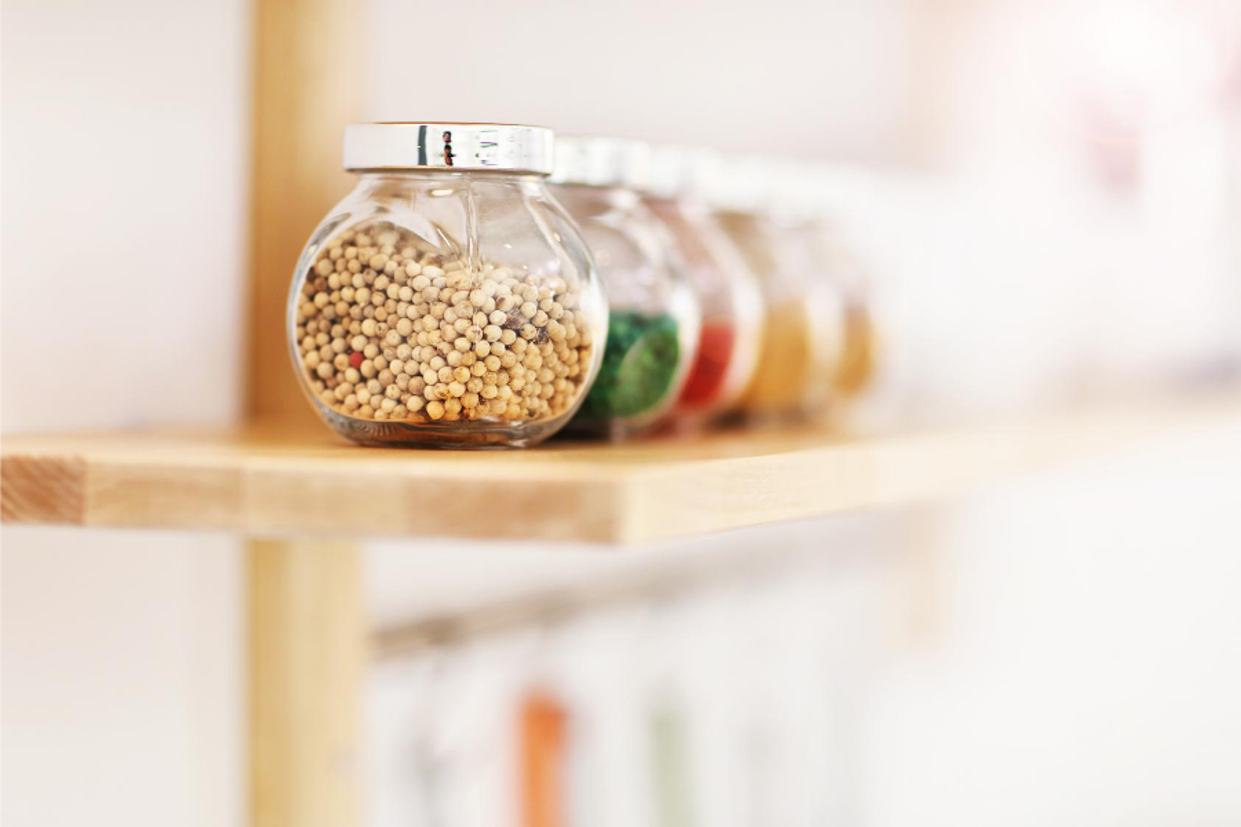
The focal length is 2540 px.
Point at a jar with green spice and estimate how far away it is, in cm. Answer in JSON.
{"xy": [629, 287], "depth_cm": 72.2}
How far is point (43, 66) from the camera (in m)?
0.691
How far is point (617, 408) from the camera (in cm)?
70.8
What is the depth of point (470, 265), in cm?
63.8
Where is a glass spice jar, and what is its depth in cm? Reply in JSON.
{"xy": [446, 294], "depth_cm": 63.2}
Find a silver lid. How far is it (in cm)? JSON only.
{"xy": [450, 146], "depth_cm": 64.3}
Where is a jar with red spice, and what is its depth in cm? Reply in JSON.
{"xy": [709, 284], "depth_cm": 77.3}
